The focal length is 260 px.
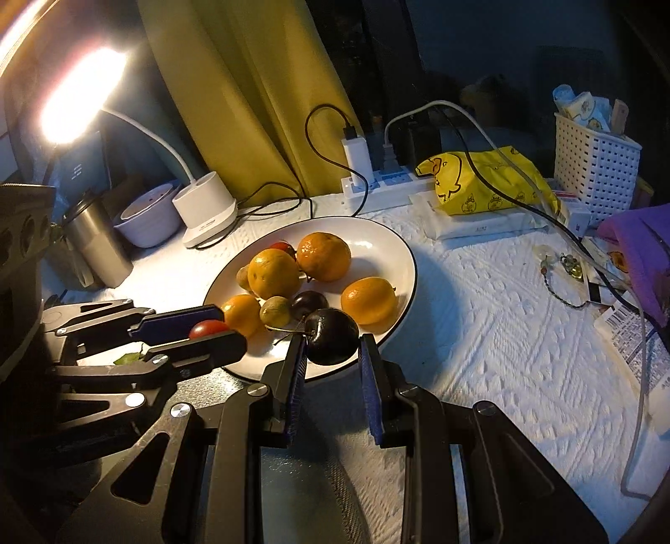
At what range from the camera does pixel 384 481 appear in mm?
102

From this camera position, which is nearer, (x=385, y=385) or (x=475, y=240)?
(x=385, y=385)

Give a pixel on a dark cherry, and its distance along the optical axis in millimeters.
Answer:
(330, 342), 111 millimeters

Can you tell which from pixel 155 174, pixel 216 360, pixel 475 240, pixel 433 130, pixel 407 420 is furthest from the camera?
pixel 155 174

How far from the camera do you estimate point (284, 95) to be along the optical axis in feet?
0.895

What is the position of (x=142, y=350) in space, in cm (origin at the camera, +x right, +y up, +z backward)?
(-20.2, -8.1, -21.2)

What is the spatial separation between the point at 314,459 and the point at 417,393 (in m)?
0.088

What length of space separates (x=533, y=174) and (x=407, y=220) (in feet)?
0.499

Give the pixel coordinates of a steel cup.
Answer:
(98,242)

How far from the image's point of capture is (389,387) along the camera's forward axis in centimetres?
8.1

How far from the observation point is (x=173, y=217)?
1.262 feet

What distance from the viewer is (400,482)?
0.099 meters

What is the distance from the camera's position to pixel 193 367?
0.100 meters

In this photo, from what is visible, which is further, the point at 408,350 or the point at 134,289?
the point at 134,289

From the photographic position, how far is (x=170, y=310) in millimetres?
257

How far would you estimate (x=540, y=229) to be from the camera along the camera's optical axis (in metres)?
0.202

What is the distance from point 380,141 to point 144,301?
0.394 metres

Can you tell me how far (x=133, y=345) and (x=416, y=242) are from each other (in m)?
0.330

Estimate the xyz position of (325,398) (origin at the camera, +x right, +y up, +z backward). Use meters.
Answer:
(-0.004, -0.078, -0.149)
